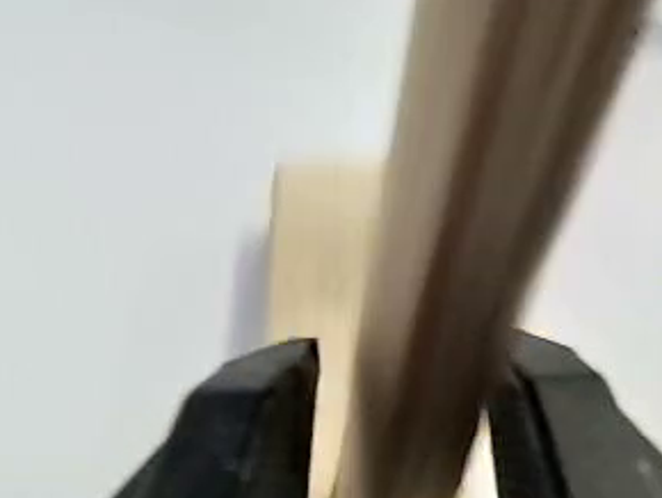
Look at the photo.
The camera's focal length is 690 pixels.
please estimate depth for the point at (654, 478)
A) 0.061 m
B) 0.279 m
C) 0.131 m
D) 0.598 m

A

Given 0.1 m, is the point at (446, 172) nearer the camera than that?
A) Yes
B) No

A

